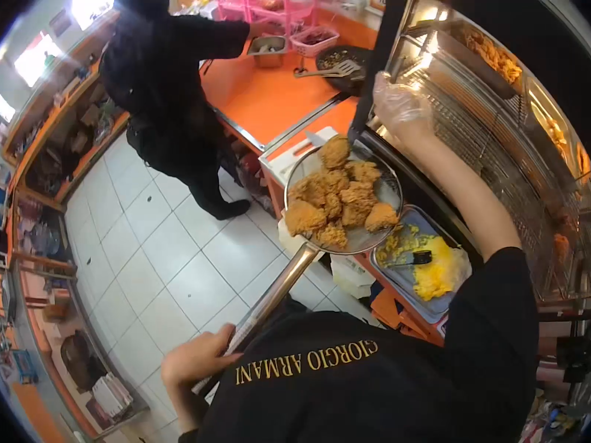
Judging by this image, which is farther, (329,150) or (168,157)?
(168,157)

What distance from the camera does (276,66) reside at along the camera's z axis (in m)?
0.76

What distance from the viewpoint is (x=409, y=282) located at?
0.56 metres

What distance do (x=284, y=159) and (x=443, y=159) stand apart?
458mm

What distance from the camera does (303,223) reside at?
498 millimetres

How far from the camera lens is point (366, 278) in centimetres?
101.1

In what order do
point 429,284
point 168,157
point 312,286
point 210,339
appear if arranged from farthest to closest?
point 312,286, point 168,157, point 429,284, point 210,339

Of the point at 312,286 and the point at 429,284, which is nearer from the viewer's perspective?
the point at 429,284

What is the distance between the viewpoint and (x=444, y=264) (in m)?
0.52

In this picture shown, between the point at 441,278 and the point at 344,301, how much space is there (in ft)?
2.78

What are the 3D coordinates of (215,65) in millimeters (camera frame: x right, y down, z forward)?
(-363, -703, 793)

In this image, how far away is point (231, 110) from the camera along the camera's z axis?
0.78m

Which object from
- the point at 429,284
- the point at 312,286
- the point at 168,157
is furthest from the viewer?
the point at 312,286

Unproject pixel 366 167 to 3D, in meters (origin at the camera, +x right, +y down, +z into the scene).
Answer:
(0.185, -0.141, 0.559)

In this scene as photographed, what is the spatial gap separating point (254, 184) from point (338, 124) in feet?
2.72

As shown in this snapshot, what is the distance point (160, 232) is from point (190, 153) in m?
0.98

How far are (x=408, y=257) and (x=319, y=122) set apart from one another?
51.9cm

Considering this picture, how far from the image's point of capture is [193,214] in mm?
1532

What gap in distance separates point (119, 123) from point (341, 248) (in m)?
2.66

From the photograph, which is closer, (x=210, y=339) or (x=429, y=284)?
(x=210, y=339)

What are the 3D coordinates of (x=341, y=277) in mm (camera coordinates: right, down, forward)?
(235, 289, 1117)

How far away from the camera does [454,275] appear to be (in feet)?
1.65

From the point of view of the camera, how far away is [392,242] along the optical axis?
58.7 centimetres
